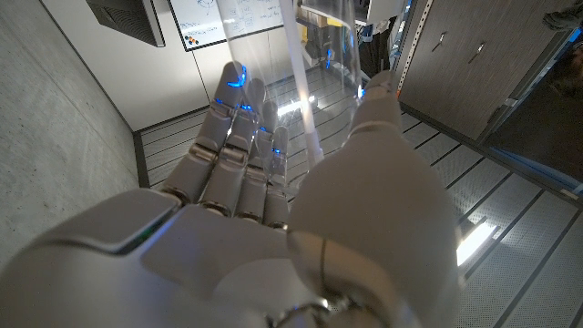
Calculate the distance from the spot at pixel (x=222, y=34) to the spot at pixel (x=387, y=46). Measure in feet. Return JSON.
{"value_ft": 5.4}
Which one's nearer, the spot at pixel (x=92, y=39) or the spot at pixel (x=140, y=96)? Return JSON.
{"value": "spot at pixel (x=92, y=39)"}
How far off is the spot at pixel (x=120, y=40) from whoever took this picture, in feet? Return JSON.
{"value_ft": 5.8}
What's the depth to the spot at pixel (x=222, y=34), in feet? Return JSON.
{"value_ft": 6.2}
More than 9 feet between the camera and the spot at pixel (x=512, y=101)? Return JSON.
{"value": false}
